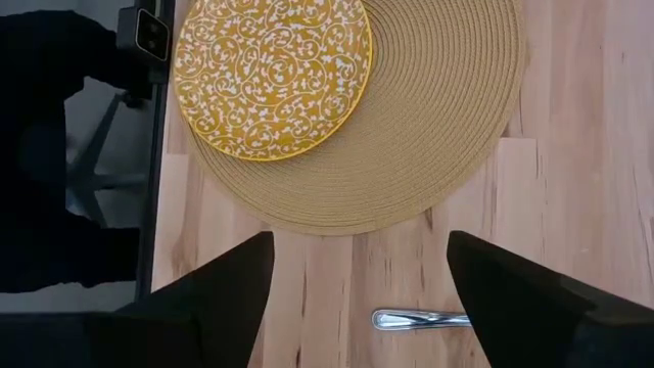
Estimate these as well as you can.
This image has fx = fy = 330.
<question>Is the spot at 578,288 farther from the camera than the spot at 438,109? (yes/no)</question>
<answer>No</answer>
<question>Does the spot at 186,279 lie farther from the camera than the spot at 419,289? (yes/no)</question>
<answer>No</answer>
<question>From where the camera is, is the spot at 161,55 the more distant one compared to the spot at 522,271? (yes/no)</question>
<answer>Yes</answer>
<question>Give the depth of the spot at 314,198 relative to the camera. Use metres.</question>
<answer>0.344</answer>
